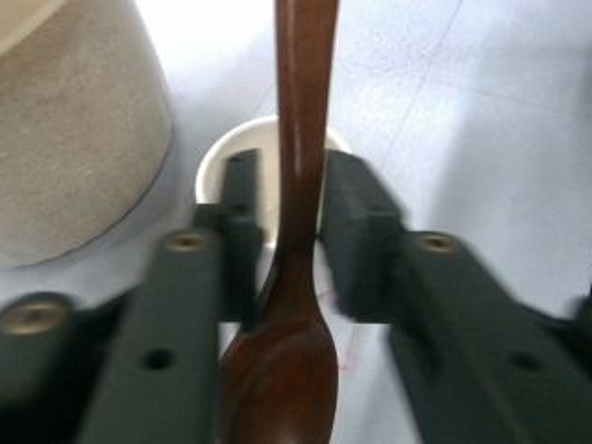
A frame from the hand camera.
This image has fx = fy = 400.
far object pixel (x=271, y=21) vs pixel (x=47, y=69): Pixel (x=271, y=21).
far object pixel (x=350, y=23) vs pixel (x=34, y=115): Pixel (x=350, y=23).
far object pixel (x=252, y=117) vs pixel (x=300, y=283): Pixel (x=252, y=117).
